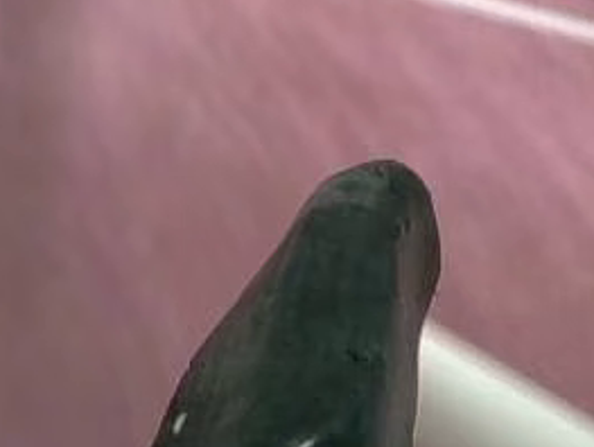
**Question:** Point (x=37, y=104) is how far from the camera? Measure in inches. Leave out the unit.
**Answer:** 15.1

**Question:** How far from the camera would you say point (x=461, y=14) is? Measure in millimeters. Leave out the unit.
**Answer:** 653

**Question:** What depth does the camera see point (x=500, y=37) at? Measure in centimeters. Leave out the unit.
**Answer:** 64.6

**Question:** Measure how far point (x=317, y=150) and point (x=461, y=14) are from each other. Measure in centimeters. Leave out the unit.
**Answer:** 26.9

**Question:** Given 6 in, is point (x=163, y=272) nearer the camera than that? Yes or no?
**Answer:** No

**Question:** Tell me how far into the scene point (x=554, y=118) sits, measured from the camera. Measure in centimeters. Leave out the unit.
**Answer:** 57.1

